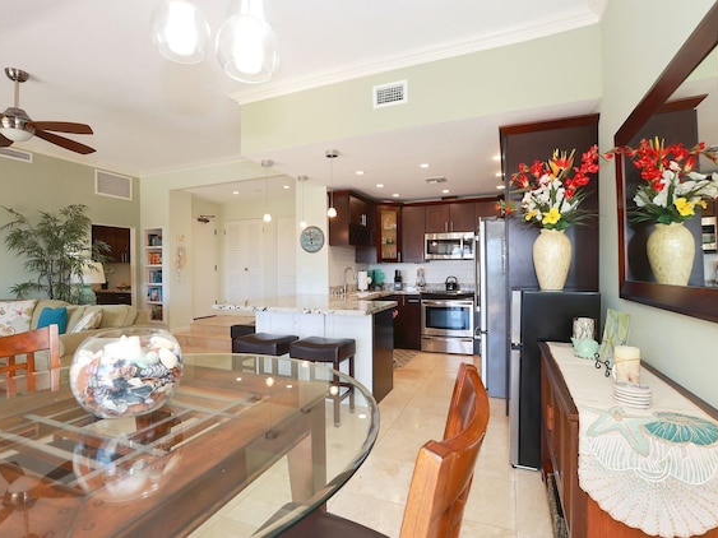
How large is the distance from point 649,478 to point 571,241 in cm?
190

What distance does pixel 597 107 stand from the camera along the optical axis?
8.19 ft

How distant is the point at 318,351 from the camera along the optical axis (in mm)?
2804

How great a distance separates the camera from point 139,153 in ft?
16.8

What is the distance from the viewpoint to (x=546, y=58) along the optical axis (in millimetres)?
2486

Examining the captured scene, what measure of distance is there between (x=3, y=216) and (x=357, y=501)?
17.9 feet

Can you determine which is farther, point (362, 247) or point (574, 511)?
point (362, 247)

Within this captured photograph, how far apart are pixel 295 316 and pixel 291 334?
0.17 m

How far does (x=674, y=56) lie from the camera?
1.32m

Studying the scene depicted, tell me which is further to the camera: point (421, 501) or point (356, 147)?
point (356, 147)

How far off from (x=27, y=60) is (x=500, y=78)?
3.63m

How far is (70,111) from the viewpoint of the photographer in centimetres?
374

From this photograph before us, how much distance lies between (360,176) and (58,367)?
3461 mm

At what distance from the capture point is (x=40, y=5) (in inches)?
88.0

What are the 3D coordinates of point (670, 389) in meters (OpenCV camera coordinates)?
(1.05, 0.41, 1.24)

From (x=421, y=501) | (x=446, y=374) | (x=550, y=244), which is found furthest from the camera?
(x=446, y=374)

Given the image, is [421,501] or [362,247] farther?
[362,247]

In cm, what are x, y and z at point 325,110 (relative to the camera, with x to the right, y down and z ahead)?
(-29, -136, 311)

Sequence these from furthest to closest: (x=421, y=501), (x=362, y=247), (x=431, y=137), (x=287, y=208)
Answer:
(x=287, y=208), (x=362, y=247), (x=431, y=137), (x=421, y=501)

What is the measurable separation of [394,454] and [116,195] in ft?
19.2

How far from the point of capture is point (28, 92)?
332 centimetres

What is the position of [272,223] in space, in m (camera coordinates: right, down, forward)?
(-1.79, -0.94, 7.45)

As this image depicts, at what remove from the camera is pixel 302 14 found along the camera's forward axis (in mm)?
2332
